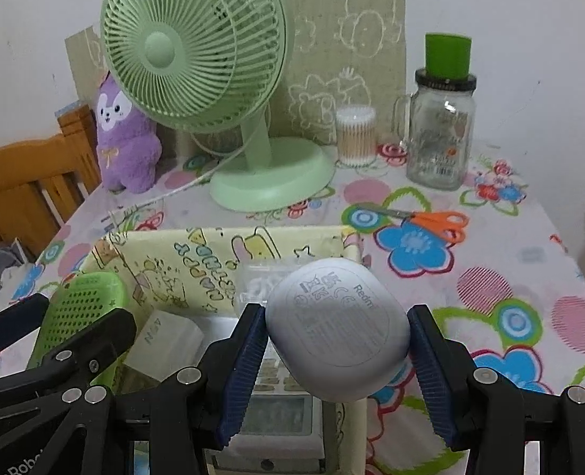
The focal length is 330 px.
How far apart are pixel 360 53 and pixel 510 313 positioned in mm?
387

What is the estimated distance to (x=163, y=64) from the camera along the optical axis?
24.8 cm

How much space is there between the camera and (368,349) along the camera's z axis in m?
0.097

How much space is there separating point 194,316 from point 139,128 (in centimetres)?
32.8

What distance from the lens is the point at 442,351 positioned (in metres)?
0.082

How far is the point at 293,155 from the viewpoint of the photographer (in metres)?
0.438

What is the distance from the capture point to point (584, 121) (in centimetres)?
38.0

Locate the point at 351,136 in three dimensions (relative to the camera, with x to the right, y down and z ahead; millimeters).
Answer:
(76, -133, 413)

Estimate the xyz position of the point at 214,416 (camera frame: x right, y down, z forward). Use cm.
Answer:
(-2.0, 4.3, 7.0)

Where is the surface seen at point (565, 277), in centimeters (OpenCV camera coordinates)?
(26.4, 4.2, 23.7)

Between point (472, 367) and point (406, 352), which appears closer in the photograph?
point (472, 367)

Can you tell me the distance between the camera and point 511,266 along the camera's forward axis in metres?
0.264

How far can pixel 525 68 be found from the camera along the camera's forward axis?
1.184ft

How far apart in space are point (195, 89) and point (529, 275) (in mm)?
357

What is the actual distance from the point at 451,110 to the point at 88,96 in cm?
61.8

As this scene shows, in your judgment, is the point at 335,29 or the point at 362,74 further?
the point at 362,74

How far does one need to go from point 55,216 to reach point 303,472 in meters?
0.908

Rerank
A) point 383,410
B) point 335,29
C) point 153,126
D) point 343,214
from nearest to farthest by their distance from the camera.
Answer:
point 383,410 < point 343,214 < point 335,29 < point 153,126

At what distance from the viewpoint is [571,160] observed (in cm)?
43.4

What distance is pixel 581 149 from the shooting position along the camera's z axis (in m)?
0.414

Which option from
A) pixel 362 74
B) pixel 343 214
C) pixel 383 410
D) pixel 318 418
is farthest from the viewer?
pixel 362 74

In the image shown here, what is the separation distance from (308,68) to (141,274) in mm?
365

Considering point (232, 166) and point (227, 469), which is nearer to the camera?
point (227, 469)
